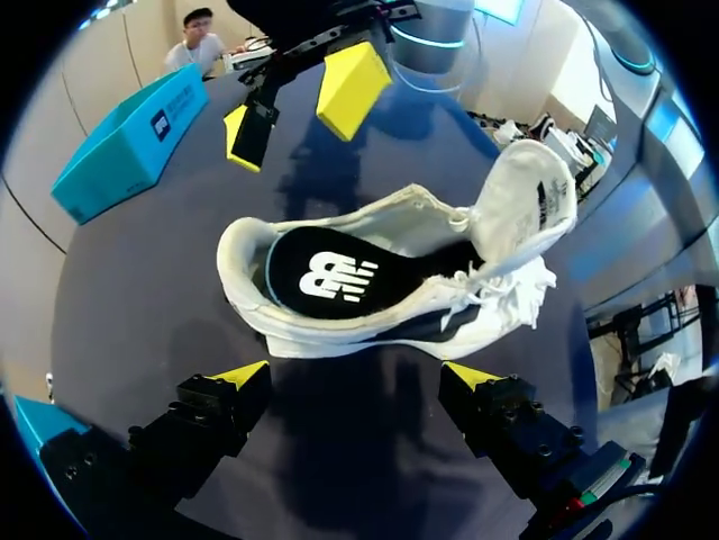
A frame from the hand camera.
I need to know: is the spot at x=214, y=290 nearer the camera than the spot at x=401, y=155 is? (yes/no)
Yes.

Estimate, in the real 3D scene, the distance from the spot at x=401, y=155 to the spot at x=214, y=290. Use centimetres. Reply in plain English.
~30.7cm

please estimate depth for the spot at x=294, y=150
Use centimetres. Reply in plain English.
Its depth is about 31.2cm.

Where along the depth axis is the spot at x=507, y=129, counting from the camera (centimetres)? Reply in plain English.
Estimated at 165.5cm.

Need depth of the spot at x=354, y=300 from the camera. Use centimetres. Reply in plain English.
14.8cm.

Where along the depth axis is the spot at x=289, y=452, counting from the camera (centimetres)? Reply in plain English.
Depth: 16.0cm.

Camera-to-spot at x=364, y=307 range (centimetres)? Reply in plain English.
About 15.0cm.

